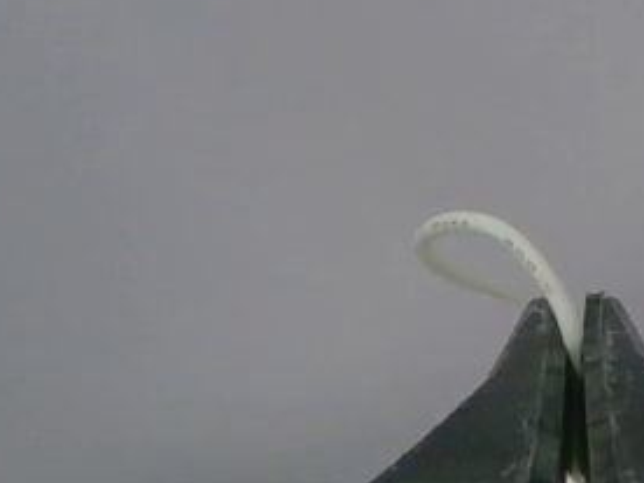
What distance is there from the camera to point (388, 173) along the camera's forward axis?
0.459 meters

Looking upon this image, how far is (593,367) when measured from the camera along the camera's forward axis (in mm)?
107

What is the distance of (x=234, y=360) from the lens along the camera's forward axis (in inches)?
20.20

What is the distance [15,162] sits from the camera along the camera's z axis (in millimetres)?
445

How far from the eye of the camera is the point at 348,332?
50.9 centimetres

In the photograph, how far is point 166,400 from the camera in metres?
0.523

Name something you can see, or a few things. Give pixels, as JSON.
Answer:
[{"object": "short white strand", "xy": [495, 253]}]

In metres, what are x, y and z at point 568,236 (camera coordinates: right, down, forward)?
(0.120, -0.003, 0.486)

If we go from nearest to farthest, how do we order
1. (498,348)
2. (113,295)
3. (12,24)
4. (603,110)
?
(12,24) → (603,110) → (113,295) → (498,348)

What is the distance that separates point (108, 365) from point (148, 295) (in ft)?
0.143

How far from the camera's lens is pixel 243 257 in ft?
1.573

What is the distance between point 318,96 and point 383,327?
13.2cm

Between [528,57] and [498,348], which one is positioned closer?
[528,57]

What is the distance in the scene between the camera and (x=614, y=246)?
49.1 centimetres

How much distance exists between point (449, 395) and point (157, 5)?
251 millimetres

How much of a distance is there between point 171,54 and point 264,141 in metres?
0.053

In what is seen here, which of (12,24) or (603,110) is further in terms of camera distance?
(603,110)

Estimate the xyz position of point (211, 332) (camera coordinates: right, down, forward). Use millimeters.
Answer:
(-50, 42, 502)
